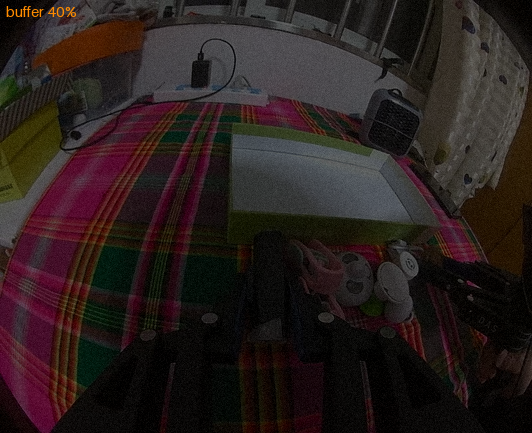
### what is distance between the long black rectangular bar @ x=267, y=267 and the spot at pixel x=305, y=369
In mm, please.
My estimate is 72 mm.

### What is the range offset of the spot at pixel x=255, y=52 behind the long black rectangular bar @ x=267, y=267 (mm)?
267 mm.

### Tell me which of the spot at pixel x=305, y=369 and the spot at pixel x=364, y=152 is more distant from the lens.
The spot at pixel x=364, y=152, it's more distant.

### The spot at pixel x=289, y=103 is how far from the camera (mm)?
453 mm from the camera.

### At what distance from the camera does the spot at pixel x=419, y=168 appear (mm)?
Around 363 mm.

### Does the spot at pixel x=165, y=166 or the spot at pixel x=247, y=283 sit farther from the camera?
It's the spot at pixel x=165, y=166.

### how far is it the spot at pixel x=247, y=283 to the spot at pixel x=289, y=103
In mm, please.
That's roughly 490 mm.

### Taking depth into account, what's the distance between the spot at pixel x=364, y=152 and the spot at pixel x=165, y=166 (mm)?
Straight line: 269 mm.

